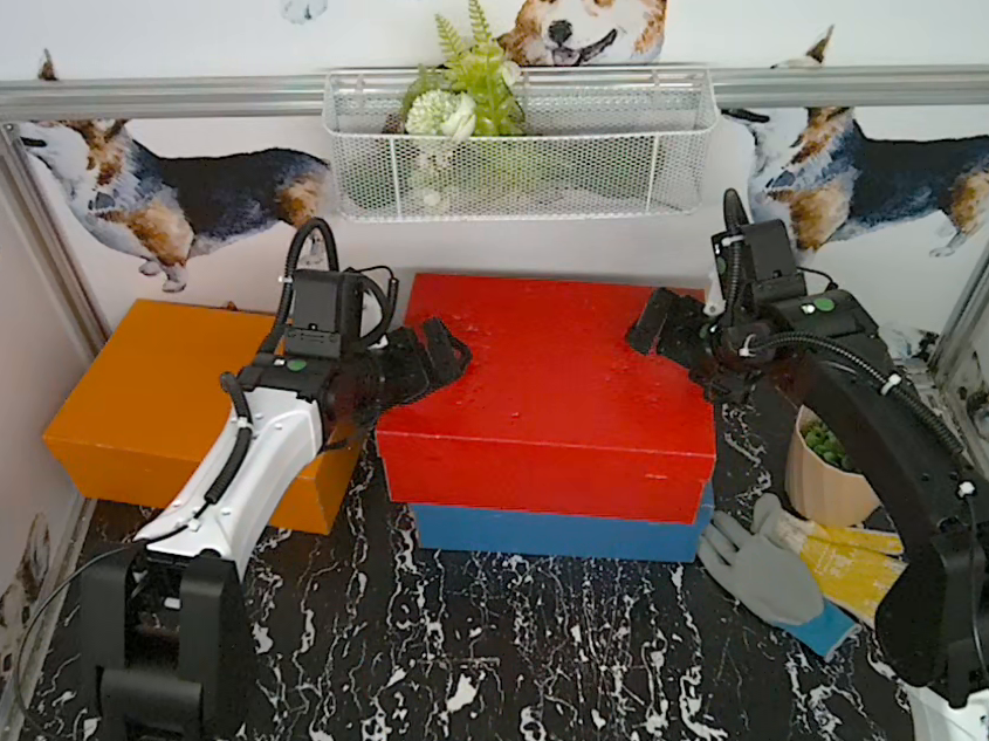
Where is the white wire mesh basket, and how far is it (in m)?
(630, 141), 0.857 m
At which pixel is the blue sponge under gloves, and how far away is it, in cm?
(830, 628), 97.4 cm
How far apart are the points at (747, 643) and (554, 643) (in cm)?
21.4
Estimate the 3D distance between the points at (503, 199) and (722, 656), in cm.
54.7
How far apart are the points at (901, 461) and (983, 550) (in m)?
0.080
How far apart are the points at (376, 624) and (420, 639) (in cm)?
5.5
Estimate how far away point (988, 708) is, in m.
0.606
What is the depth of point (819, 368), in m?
0.663
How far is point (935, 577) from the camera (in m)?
0.551
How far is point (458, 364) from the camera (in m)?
0.852
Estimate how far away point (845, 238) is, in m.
1.131
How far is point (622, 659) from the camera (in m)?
0.959
